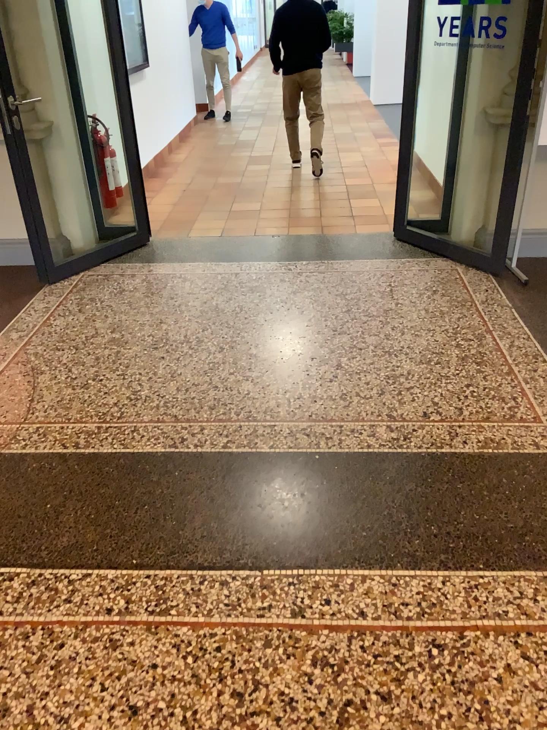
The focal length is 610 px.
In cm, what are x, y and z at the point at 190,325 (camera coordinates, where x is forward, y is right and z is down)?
(325, -44, -17)

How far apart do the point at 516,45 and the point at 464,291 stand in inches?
51.0

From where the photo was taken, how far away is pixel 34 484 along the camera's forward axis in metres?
2.17

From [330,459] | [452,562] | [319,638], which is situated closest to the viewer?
[319,638]

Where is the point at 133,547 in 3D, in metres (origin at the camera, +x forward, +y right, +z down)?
(1.88, -0.43, 0.59)

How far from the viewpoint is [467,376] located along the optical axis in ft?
8.88

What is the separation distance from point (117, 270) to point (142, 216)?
477 mm

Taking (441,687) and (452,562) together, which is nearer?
(441,687)

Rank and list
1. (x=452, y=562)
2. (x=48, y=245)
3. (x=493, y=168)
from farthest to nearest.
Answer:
(x=48, y=245) → (x=493, y=168) → (x=452, y=562)

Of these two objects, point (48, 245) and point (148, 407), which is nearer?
point (148, 407)

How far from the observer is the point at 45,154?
3.88 metres

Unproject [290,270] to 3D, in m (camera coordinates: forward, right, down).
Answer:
(3.89, 0.12, -0.55)

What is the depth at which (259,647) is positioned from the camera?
157 centimetres

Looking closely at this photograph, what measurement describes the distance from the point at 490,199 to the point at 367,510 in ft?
8.42

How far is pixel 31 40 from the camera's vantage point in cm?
355

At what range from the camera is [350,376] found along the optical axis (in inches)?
108

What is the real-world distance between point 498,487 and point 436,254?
7.54 ft

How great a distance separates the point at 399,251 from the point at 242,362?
177cm

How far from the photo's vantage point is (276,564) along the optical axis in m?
1.80

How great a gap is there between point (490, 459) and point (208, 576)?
1105 millimetres

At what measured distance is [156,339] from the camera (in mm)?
3121

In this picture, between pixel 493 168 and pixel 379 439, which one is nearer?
pixel 379 439

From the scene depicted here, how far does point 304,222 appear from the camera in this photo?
4.68m
